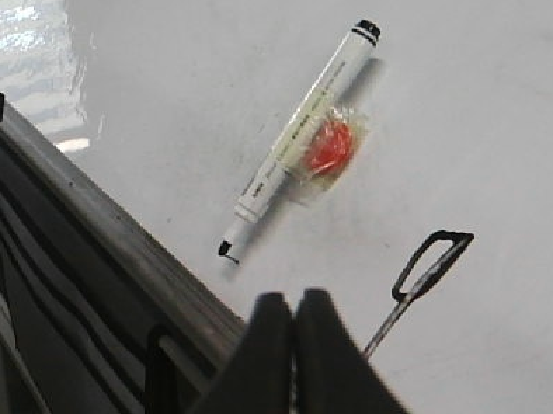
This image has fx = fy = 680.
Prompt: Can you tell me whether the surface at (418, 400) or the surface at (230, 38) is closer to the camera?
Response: The surface at (418, 400).

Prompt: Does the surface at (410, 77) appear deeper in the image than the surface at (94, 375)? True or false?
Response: False.

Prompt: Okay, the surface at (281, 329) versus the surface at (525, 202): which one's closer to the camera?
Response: The surface at (281, 329).

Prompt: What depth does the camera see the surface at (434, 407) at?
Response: About 26.7cm.

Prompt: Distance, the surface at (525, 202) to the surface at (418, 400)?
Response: About 8.9cm.

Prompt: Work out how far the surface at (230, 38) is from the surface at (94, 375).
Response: About 32.7cm.

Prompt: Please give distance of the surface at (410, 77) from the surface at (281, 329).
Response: About 26.3cm.

